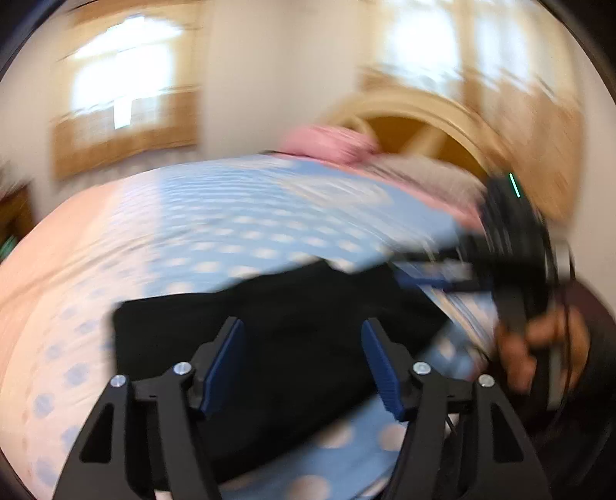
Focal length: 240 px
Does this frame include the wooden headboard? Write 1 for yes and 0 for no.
1

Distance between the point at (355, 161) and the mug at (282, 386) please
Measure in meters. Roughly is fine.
mug not visible

